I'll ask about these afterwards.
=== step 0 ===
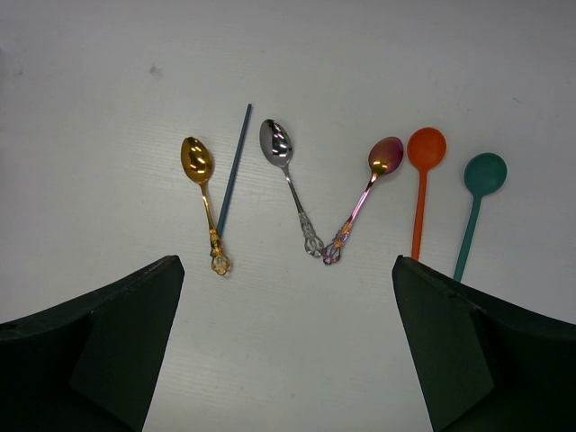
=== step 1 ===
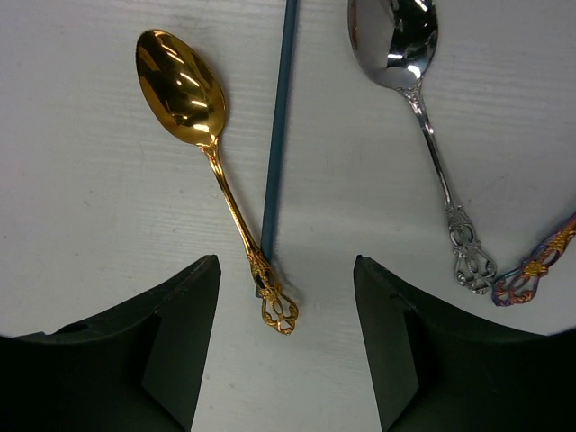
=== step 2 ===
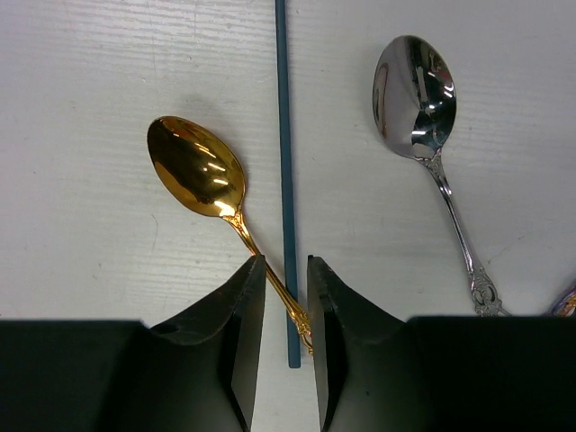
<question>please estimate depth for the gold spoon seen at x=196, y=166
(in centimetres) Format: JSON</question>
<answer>{"value_cm": 15.2}</answer>
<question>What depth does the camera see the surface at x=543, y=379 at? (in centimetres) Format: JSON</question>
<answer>{"value_cm": 3.0}</answer>
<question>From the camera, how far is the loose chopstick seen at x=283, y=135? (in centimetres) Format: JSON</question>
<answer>{"value_cm": 16.1}</answer>
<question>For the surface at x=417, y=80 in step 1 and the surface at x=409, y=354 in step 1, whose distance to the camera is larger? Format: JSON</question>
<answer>{"value": "surface at x=417, y=80 in step 1"}</answer>
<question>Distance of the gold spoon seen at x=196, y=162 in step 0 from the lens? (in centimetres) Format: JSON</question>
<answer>{"value_cm": 40.3}</answer>
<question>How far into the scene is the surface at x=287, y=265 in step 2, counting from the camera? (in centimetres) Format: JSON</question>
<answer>{"value_cm": 17.8}</answer>
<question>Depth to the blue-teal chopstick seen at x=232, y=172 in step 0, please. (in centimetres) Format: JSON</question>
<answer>{"value_cm": 41.3}</answer>
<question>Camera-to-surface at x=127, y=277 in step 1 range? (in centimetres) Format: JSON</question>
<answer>{"value_cm": 21.4}</answer>
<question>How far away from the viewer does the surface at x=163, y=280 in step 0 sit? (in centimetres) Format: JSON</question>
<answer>{"value_cm": 13.0}</answer>
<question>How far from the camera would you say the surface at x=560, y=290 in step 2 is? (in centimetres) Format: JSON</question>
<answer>{"value_cm": 17.4}</answer>
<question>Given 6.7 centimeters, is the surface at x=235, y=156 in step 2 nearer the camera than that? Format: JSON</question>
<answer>{"value": false}</answer>
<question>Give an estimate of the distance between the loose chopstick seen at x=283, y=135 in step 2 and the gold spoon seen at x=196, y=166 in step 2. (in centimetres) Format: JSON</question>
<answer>{"value_cm": 4.1}</answer>
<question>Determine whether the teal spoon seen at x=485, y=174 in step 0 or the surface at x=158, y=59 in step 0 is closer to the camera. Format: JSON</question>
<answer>{"value": "teal spoon seen at x=485, y=174 in step 0"}</answer>
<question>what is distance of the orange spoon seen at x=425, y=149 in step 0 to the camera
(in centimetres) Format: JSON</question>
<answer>{"value_cm": 38.1}</answer>
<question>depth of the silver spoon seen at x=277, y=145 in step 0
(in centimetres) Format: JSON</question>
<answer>{"value_cm": 39.6}</answer>
